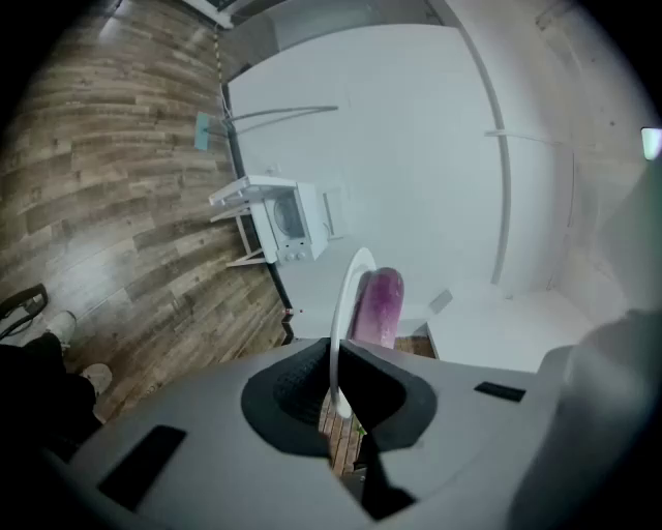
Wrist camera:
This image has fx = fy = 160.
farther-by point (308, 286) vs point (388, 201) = 0.43 m.
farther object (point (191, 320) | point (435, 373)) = Point (191, 320).
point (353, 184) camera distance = 1.01 m.
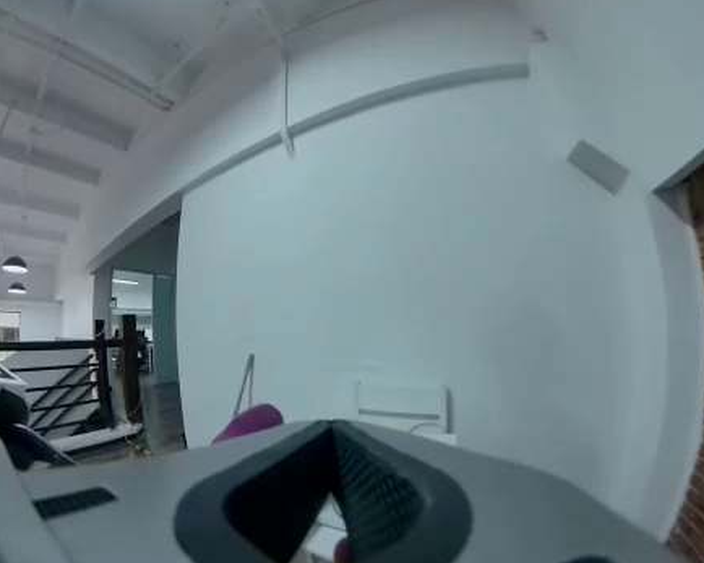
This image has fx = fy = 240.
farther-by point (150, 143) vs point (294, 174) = 0.80 m.
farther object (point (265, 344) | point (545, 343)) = Point (265, 344).
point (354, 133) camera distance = 1.09 m.
